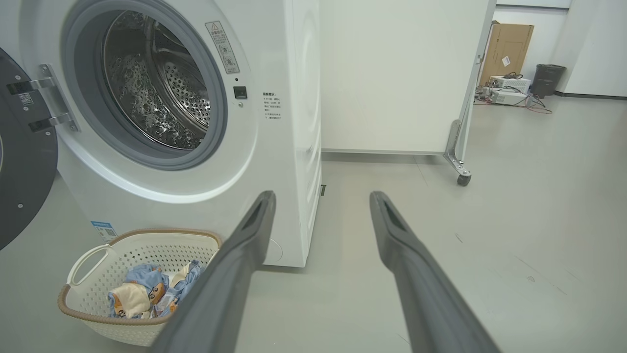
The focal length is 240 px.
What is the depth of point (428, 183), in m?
1.004
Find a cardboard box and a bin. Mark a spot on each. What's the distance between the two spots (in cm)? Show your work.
Cardboard box: pixel (507, 49), depth ≈ 249.1 cm
Bin: pixel (545, 78), depth ≈ 233.2 cm
Difference across the image ≈ 46.7 cm
Depth difference = 249.1 − 233.2 = 15.9 cm
Distance = √(difference across the image² + depth difference²) = √(46.7² + 15.9²) = 49.3 cm
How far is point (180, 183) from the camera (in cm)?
53.7
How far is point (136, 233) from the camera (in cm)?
58.1
